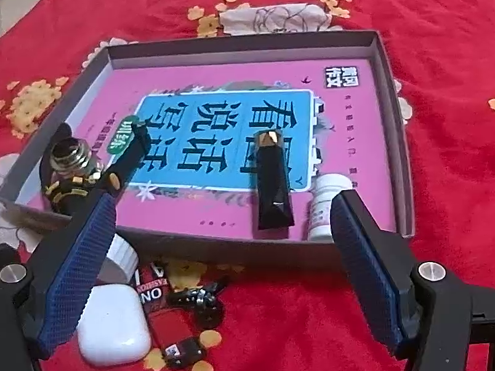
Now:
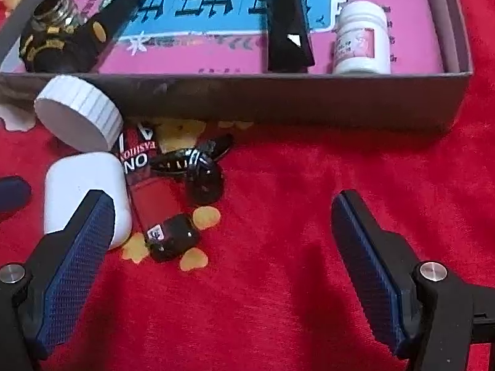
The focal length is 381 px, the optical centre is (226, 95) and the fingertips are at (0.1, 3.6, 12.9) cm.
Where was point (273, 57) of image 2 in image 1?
[261, 217]
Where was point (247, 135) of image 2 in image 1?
[241, 276]
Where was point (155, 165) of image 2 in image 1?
[169, 300]
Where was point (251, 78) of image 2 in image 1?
[243, 242]
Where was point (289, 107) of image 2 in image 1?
[273, 259]
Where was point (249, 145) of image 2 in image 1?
[242, 284]
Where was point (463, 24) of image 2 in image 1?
[411, 191]
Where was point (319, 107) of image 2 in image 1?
[297, 260]
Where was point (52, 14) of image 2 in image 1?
[71, 159]
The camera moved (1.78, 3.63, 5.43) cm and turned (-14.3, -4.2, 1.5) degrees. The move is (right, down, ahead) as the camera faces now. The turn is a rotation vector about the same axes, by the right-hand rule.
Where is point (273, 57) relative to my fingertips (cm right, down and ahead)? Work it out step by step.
In image 1: (261, 217)
Lens distortion: too large to triangulate
Estimated depth ≈ 18.5 cm
Right of the camera = (x − centre x) × depth ÷ focal length = (273 − 226) × 18.5 ÷ 381 = 2.3 cm
Down from the camera = (y − centre y) × depth ÷ focal length = (57 − 95) × 18.5 ÷ 381 = -1.8 cm
Offset = (right, down, depth) − fingertips = (2.3, -1.8, 18.5) − (0.1, 3.6, 12.9) = (2.2, -5.4, 5.6) cm
Between the fingers? no
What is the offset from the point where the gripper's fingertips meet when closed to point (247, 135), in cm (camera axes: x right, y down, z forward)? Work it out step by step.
In image 1: (241, 276)
Lens distortion: too large to triangulate
Estimated depth ≈ 18.8 cm
Right of the camera = (x − centre x) × depth ÷ focal length = (247 − 226) × 18.8 ÷ 381 = 1.0 cm
Down from the camera = (y − centre y) × depth ÷ focal length = (135 − 95) × 18.8 ÷ 381 = 2.0 cm
Offset = (right, down, depth) − fingertips = (1.0, 2.0, 18.8) − (0.1, 3.6, 12.9) = (0.9, -1.6, 5.9) cm
Between the fingers? no
